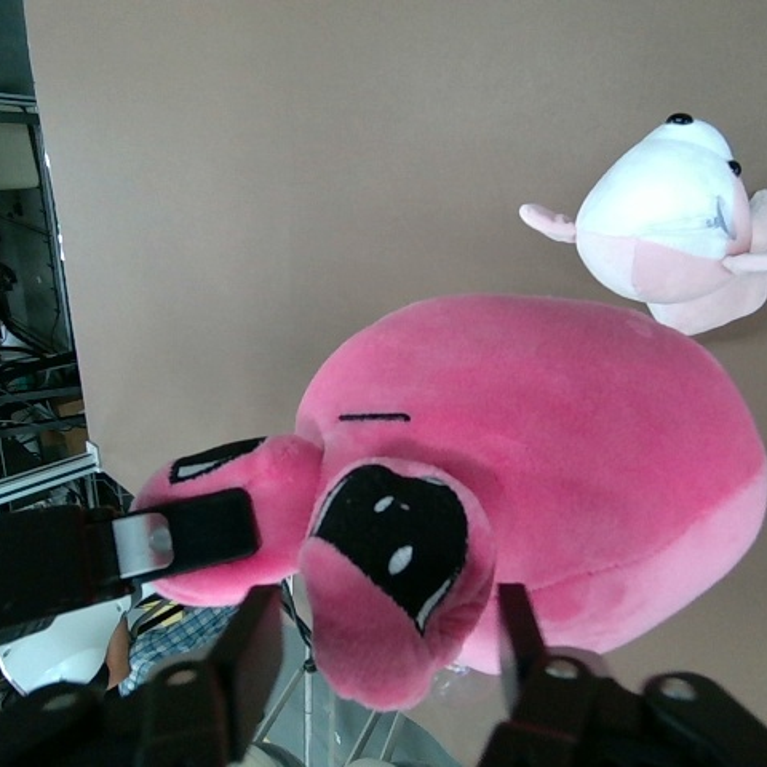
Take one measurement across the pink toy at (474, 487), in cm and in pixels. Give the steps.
Physical span ≈ 15.6 cm
Endpoints: (263, 547), (747, 410)
Span in the image = √((747 - 263)² + (547 - 410)²) = 503 px
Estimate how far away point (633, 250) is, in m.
0.365
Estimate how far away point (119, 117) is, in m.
1.023
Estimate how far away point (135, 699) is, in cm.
11.2
